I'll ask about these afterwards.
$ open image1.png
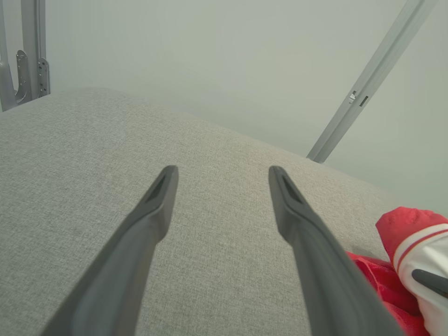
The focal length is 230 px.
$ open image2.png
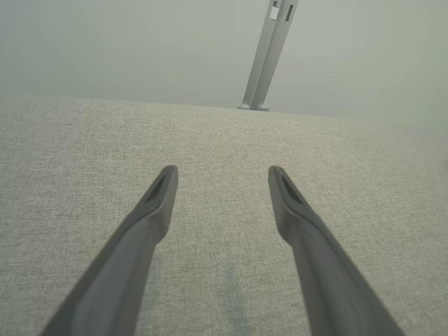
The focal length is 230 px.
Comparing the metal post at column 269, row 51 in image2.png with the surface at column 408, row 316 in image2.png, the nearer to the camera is the surface at column 408, row 316 in image2.png.
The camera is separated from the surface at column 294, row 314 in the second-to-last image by 21 cm.
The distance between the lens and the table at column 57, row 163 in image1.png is 24 cm.
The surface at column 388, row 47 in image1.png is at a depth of 62 cm.
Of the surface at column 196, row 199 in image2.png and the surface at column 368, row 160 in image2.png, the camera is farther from the surface at column 368, row 160 in image2.png.
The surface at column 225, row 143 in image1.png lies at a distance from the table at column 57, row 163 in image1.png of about 25 cm.
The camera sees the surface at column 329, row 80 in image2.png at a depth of 68 cm.
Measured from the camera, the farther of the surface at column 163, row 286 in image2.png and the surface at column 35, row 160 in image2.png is the surface at column 35, row 160 in image2.png.
